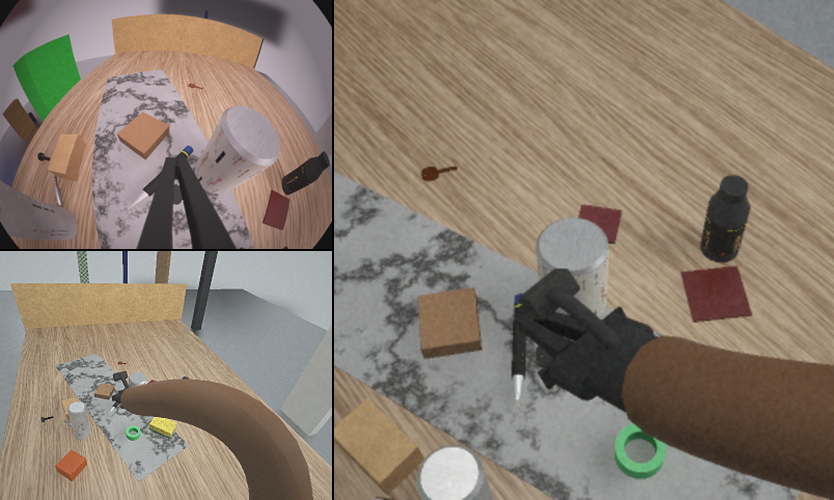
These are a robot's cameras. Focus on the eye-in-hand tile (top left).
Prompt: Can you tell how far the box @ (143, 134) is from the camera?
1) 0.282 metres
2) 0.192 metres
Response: 2

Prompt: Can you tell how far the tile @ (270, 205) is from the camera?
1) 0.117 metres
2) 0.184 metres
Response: 1

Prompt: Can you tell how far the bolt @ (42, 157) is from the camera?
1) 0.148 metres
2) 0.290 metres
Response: 1

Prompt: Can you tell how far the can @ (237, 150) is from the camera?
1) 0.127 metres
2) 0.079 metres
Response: 2

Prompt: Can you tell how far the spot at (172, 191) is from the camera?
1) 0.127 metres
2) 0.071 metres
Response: 2

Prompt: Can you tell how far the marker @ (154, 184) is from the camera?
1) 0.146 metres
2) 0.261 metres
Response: 1

